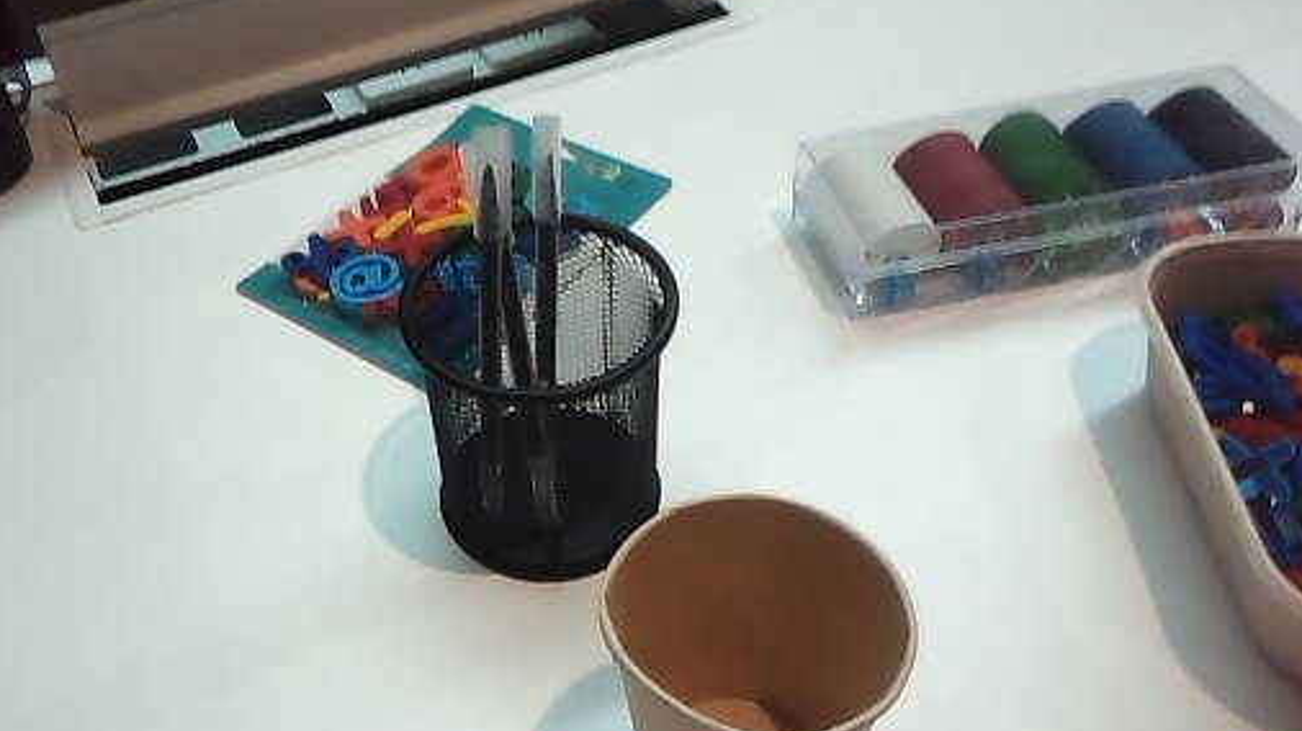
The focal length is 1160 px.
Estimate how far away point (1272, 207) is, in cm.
49.7
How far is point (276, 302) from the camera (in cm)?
53.2
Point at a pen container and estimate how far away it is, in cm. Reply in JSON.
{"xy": [539, 407], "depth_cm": 34.9}
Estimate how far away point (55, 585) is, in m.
0.430
